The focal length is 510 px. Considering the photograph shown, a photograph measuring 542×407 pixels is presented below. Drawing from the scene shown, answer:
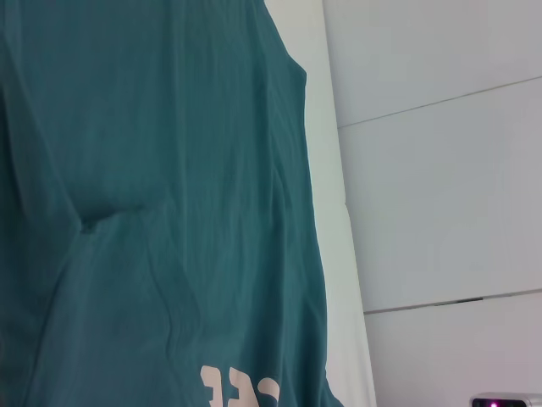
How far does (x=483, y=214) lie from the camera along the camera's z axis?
0.907 m

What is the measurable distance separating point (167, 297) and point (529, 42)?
934mm

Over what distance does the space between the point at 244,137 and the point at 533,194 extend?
62.8 cm

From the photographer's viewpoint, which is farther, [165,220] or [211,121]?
[211,121]

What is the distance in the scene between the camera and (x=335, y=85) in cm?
108.0

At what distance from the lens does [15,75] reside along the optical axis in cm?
19.9

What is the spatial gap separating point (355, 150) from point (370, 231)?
0.549ft

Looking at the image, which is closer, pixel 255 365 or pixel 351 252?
pixel 255 365

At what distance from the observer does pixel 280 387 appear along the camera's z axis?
389mm

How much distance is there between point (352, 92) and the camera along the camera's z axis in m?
1.060

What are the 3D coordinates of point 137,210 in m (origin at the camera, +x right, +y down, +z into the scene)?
(-0.065, 0.002, 0.264)

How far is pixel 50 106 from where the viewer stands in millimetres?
233

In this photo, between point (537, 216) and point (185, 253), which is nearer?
point (185, 253)

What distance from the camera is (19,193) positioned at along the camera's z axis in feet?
0.638

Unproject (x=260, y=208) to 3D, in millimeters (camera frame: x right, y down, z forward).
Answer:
(-5, 1, 478)

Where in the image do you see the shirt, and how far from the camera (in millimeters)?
[153,213], 286 millimeters

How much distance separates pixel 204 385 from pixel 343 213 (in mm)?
641

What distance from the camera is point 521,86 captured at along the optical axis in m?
0.939
